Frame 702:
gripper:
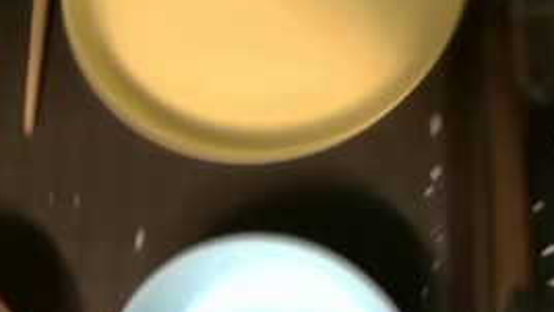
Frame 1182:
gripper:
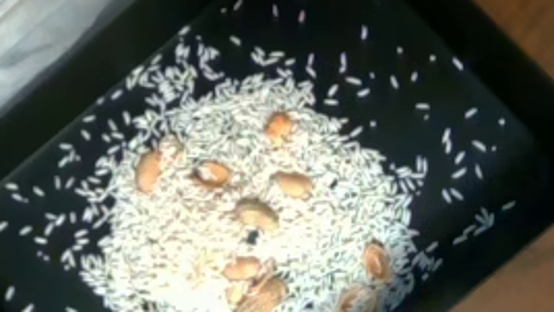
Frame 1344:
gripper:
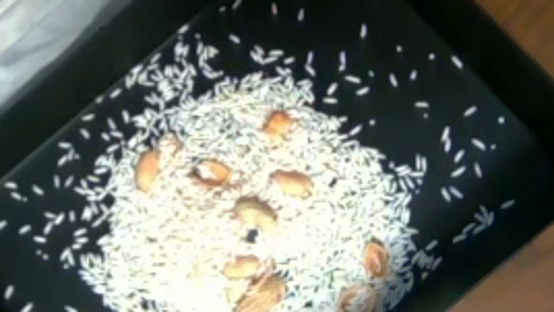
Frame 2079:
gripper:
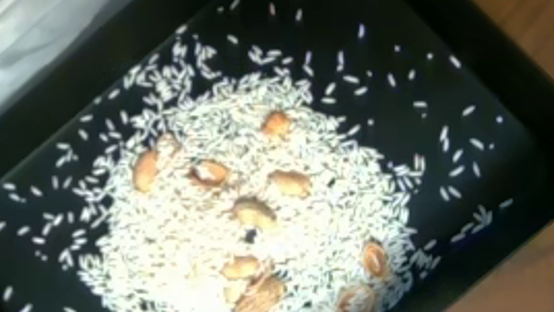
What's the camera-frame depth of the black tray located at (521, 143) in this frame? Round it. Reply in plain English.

The camera sees the black tray located at (521, 143) at a depth of 0.31 metres.

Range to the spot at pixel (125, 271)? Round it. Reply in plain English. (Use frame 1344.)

The distance from the camera to the spot at pixel (125, 271) comes out to 0.32 metres.

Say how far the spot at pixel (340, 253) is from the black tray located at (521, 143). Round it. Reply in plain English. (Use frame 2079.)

The straight-line distance between the spot at pixel (340, 253) and the black tray located at (521, 143) is 0.10 metres.

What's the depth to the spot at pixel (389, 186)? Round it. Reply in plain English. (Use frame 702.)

The camera sees the spot at pixel (389, 186) at a depth of 0.29 metres.

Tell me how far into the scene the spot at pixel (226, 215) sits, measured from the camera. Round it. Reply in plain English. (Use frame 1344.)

From where the picture was taken, the spot at pixel (226, 215) is about 0.32 metres away.

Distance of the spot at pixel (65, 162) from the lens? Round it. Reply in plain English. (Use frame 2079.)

The z-distance from the camera to the spot at pixel (65, 162) is 0.33 metres.

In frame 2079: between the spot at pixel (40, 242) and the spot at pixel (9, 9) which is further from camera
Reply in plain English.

For the spot at pixel (40, 242) versus the spot at pixel (9, 9), the deeper object is the spot at pixel (40, 242).

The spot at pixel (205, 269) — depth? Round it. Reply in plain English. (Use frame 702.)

From where the picture was taken, the spot at pixel (205, 269) is about 0.28 metres away.

